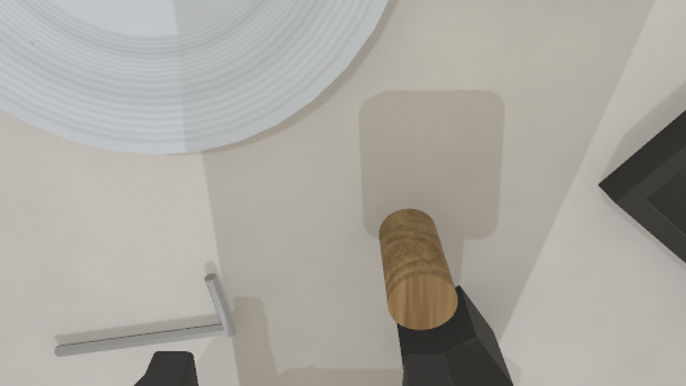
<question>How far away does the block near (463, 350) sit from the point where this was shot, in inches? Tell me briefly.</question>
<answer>The distance from the camera to the block near (463, 350) is 7.1in.</answer>
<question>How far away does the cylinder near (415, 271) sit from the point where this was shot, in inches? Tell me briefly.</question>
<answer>The distance from the camera to the cylinder near (415, 271) is 6.1in.</answer>
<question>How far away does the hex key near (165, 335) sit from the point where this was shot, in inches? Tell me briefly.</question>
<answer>The distance from the camera to the hex key near (165, 335) is 8.3in.</answer>
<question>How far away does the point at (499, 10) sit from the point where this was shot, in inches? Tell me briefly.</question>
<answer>The distance from the camera to the point at (499, 10) is 6.1in.</answer>
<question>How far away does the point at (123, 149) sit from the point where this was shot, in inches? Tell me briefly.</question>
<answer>The distance from the camera to the point at (123, 149) is 6.2in.</answer>
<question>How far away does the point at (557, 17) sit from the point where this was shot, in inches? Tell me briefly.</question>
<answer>The distance from the camera to the point at (557, 17) is 6.1in.</answer>
